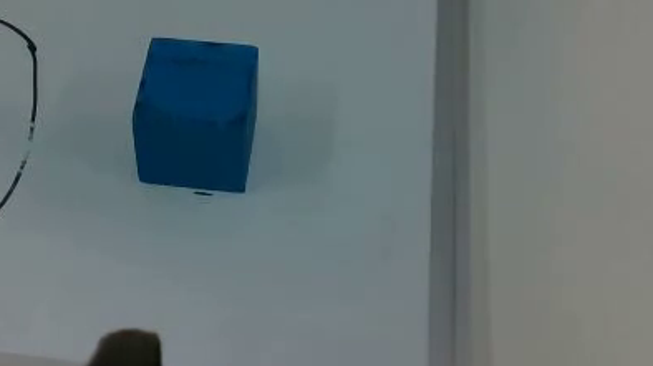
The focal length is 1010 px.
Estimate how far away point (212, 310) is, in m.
0.432
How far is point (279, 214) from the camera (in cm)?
46.2
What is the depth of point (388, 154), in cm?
48.1
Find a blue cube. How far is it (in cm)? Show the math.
Location: (196, 101)
Edges: (188, 185), (200, 42)
Span in the image = √((200 − 188)² + (185 − 42)²) = 144 px
Physical span ≈ 6.7 cm
Distance from the camera = focal length × physical span / span in the image = 1010 × 6.7 / 144 = 47.0 cm
